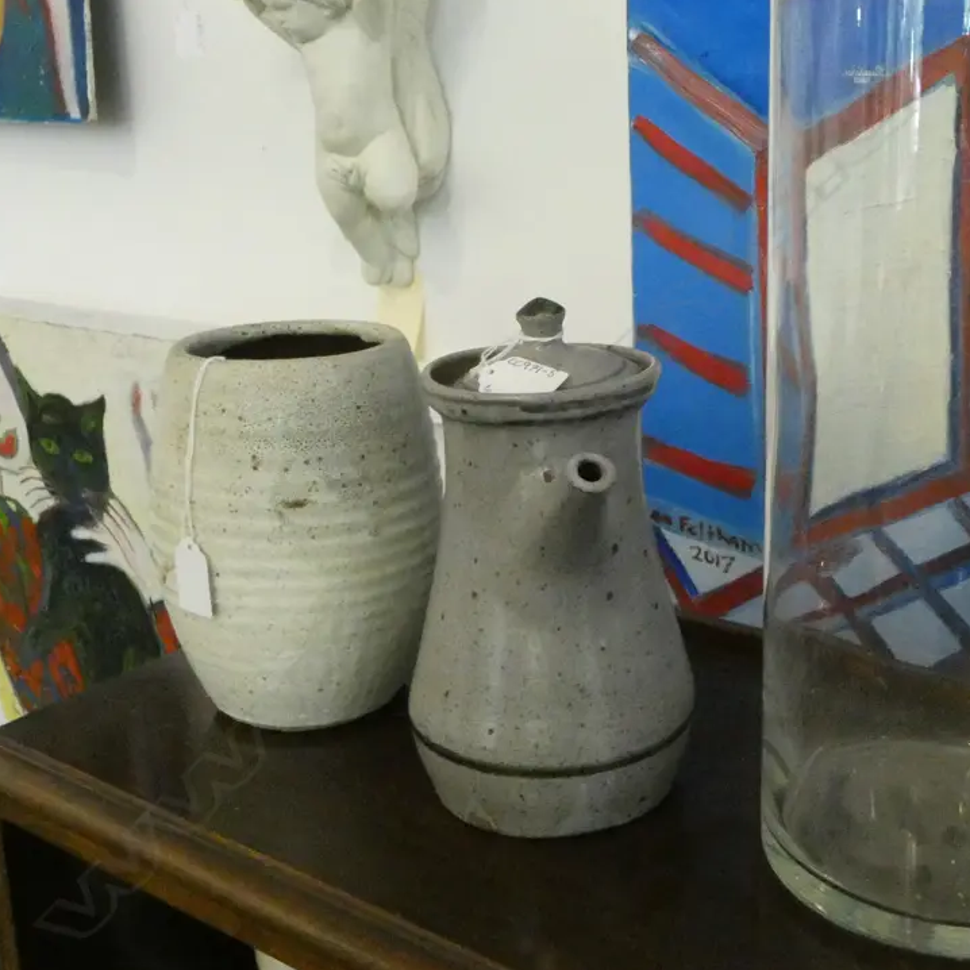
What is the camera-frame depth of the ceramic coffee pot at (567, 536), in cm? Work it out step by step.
Edge pixels: (550, 299), (550, 836)
True size across the view ≈ 24.6 cm
Size in the image = 836 - 299 = 537 px
Focal length ≈ 1490 px
Distance = focal length · true size / size in the image = 1490 · 24.6 / 537 = 68.3 cm
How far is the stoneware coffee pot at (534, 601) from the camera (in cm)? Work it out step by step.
Edge pixels: (544, 297), (544, 838)
True size across the view ≈ 24.7 cm
Size in the image = 838 - 297 = 541 px
Distance = focal length · true size / size in the image = 1490 · 24.7 / 541 = 68.0 cm
